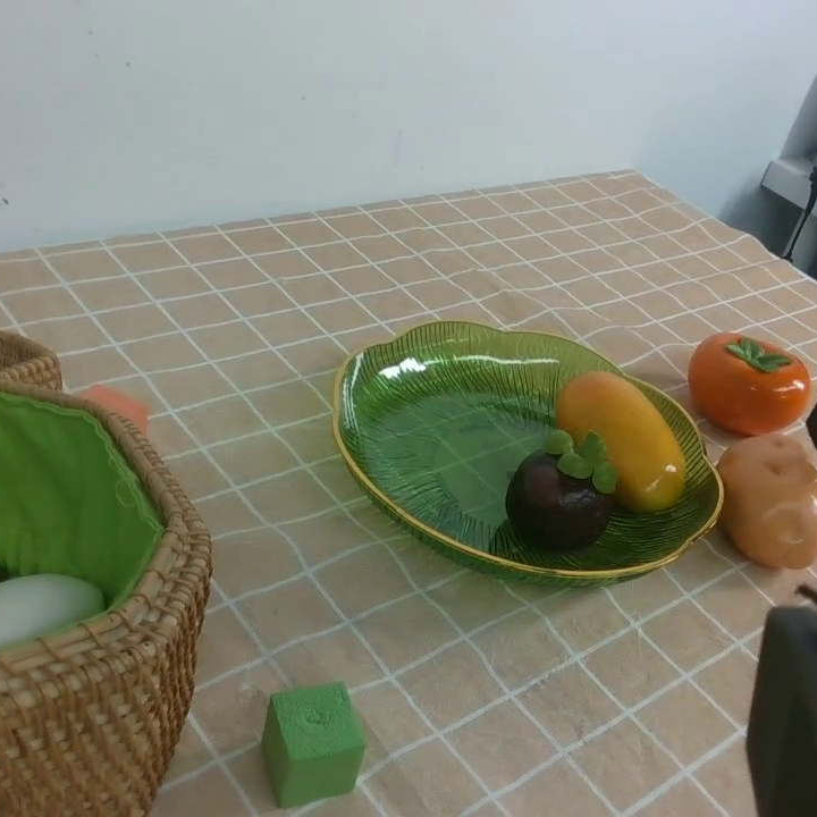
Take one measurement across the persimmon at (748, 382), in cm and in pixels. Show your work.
True size ≈ 7.1 cm
Opposite edges: (732, 432), (763, 341)
Apparent size = √((763 − 732)² + (432 − 341)²) = 96 px
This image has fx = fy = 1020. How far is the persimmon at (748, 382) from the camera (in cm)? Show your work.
Depth = focal length × true size / apparent size = 1020 × 7.1 / 96 = 75.4 cm
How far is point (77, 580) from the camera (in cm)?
43.4
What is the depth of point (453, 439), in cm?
70.8
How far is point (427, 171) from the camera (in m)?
0.986
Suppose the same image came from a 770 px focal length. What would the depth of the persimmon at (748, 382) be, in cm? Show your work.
Depth = focal length × true size / apparent size = 770 × 7.1 / 96 = 56.9 cm
